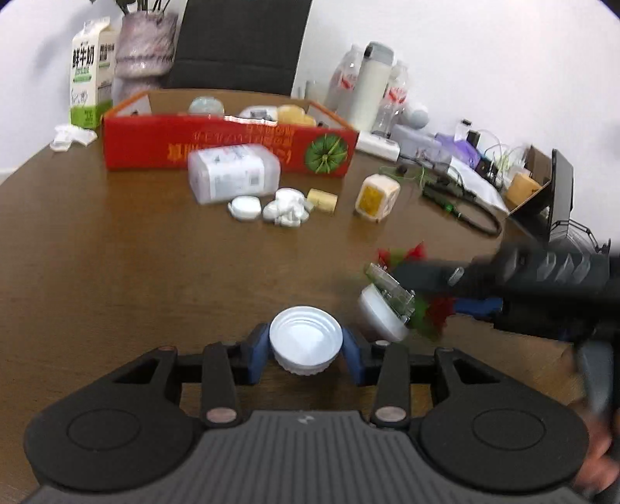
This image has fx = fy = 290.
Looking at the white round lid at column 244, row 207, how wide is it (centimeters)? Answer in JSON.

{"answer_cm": 3.1}

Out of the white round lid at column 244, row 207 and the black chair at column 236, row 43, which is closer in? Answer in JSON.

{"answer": "white round lid"}

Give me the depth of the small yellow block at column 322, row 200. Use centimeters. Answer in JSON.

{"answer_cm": 30.2}

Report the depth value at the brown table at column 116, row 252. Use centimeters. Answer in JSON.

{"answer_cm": 19.4}

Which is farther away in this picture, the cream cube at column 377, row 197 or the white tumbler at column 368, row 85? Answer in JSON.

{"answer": "white tumbler"}

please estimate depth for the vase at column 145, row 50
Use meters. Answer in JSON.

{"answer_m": 0.386}

